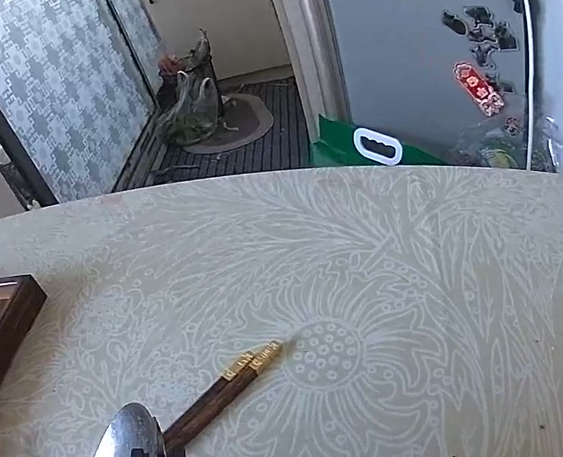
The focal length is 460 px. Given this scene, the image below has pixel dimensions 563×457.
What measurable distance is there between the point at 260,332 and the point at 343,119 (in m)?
0.665

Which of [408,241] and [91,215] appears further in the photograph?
[91,215]

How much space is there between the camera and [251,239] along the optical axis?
0.353 meters

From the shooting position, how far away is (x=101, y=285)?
347 mm

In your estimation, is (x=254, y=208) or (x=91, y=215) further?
(x=91, y=215)

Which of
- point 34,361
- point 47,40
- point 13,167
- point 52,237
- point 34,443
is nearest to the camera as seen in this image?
point 34,443

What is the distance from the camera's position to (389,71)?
797 millimetres

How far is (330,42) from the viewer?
0.773 metres

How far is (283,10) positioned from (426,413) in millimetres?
1179

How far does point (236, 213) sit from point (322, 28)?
52.0cm

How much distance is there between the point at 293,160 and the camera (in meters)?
1.561

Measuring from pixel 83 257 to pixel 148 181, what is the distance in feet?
4.126

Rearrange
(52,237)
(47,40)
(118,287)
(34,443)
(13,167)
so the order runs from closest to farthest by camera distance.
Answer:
(34,443) < (118,287) < (52,237) < (13,167) < (47,40)

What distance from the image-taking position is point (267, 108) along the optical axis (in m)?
1.935

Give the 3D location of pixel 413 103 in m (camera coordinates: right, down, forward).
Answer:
(0.257, -0.242, 0.830)

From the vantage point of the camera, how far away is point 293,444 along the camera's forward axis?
0.219 meters

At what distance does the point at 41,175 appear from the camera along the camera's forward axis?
1.023m

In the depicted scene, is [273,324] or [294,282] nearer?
[273,324]

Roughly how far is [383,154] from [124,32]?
1.308 metres

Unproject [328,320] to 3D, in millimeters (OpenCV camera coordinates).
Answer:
(30, 55, 280)

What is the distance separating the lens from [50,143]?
1.084m

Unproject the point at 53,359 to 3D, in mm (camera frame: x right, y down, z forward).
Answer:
(-163, 92, 291)

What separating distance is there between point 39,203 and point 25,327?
79.7 cm
